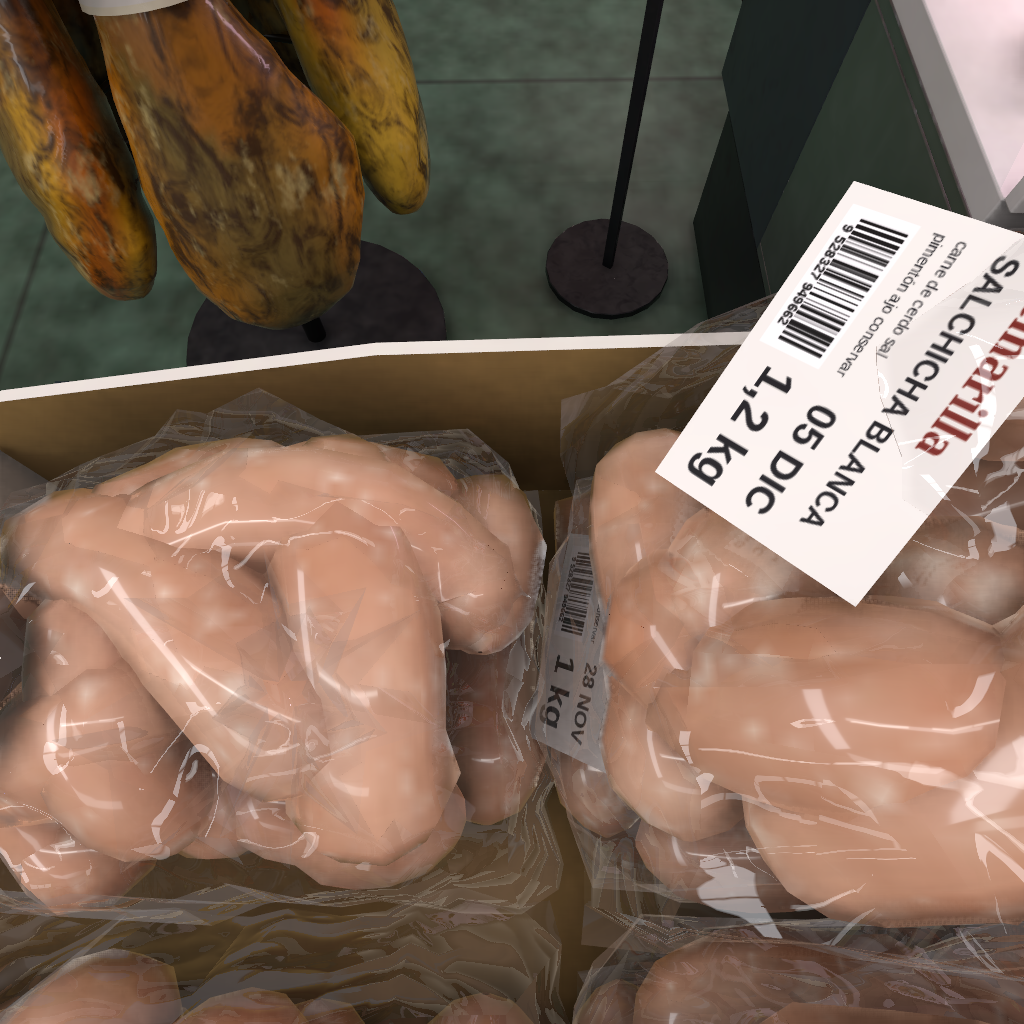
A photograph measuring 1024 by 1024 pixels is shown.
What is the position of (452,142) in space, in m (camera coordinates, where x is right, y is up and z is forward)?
(-0.162, 1.005, 1.778)

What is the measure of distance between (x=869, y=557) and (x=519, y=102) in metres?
2.086

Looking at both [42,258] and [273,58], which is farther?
[42,258]

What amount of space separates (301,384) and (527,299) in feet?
4.836

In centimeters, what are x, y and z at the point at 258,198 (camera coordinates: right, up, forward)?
(-32.6, 40.3, 84.0)

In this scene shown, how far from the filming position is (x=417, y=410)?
200mm

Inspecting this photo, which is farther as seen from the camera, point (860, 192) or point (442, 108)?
point (442, 108)

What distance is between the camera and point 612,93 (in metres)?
1.849

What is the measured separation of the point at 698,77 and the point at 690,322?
0.865 meters

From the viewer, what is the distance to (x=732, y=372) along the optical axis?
0.380ft

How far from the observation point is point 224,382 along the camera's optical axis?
0.185 meters

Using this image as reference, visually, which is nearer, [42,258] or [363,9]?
[363,9]

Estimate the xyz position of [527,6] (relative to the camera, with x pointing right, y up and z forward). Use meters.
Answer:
(0.047, 1.543, 1.996)

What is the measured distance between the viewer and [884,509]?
0.100 meters

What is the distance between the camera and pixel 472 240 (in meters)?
1.648

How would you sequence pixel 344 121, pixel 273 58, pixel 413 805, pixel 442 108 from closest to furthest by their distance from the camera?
pixel 413 805 → pixel 273 58 → pixel 344 121 → pixel 442 108

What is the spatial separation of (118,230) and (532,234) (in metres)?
1.019

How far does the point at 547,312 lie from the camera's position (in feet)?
5.128

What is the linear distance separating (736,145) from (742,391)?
1.493 m

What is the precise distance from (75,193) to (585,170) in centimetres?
128.2

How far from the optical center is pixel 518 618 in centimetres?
16.5

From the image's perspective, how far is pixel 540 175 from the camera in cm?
173.1

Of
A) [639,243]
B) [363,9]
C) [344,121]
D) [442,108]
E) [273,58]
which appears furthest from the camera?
[442,108]
